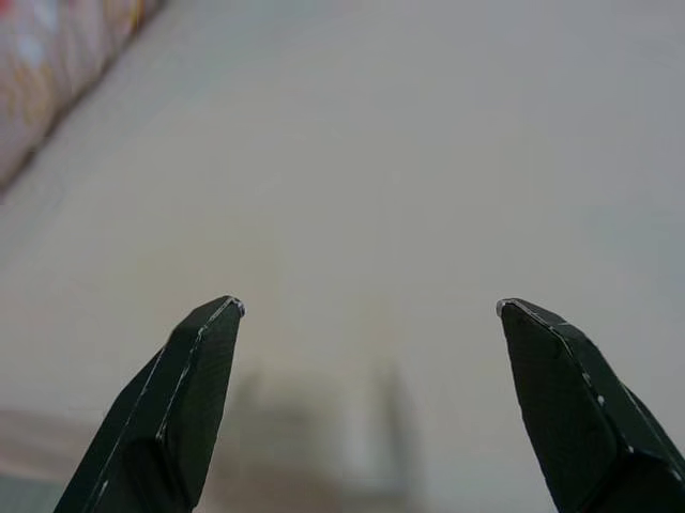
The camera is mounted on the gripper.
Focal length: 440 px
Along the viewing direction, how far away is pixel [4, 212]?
about 37.1 cm
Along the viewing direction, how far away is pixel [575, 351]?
about 7.9 cm
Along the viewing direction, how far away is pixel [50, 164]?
about 39.4 cm
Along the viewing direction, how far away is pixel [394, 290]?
about 25.9 cm
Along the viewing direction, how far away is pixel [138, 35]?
about 45.3 cm
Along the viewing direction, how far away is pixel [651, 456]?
about 6.2 cm
